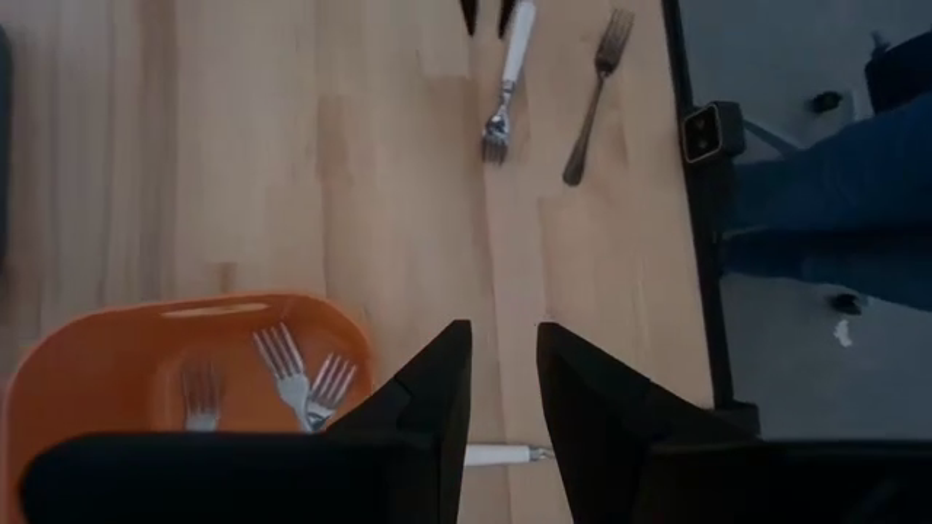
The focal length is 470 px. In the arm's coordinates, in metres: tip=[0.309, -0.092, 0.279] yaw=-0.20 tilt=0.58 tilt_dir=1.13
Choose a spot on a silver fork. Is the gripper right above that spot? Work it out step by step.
Silver fork: at (338, 371)
Where the gripper would land: (429, 363)
Gap right in the image ≈ -0.071 m
Gap up in the image ≈ -0.006 m
Image right, in the arm's axes = (cos(yaw), sin(yaw)) = (cos(-0.20), sin(-0.20)) = (0.980, -0.199)
Image up, in the arm's axes = (-sin(yaw), cos(yaw)) = (0.199, 0.980)
Move = gap right * image right + gap up * image up = -0.071 * (0.980, -0.199) + (-0.006) * (0.199, 0.980) = (-0.071, 0.008) m
Goal = tip + move = (0.309, -0.092) + (-0.071, 0.008) = (0.238, -0.084) m
Distance to move = sqrt((-0.071)^2 + 0.008^2) = 0.071 m
Lined up (within 0.02 m)? 0.071 >= 0.02, so no
